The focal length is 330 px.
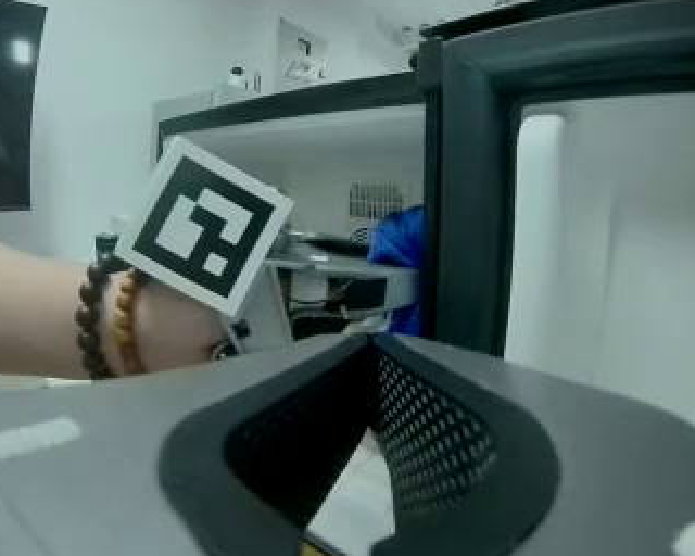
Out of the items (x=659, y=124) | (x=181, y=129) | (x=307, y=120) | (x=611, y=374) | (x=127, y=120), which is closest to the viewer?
(x=659, y=124)

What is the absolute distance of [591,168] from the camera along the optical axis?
0.081 meters

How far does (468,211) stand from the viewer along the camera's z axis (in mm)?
106

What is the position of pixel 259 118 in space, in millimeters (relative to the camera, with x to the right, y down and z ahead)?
(-76, -128, 245)

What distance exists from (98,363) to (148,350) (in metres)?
0.039

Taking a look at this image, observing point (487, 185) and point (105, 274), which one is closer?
point (487, 185)

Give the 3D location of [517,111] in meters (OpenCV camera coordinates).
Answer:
(0.056, -0.051, 0.088)

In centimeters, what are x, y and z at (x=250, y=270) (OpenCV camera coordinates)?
(-4.6, -0.2, 15.8)

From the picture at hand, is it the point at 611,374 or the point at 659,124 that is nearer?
the point at 659,124

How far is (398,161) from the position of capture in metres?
0.399

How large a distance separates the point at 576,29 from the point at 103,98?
186.1cm

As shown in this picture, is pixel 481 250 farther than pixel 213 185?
No

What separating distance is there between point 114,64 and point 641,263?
6.376ft

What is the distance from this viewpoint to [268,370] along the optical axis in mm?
91

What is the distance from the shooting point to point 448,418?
81 mm

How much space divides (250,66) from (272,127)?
2.009 meters

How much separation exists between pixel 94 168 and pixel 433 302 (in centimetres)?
177.3

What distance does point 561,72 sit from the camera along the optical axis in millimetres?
71

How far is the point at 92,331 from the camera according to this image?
0.171m

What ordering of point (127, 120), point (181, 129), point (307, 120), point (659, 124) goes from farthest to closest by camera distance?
point (127, 120) → point (181, 129) → point (307, 120) → point (659, 124)

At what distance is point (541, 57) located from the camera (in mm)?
72

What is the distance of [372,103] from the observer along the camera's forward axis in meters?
0.178

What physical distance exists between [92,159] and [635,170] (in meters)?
1.840
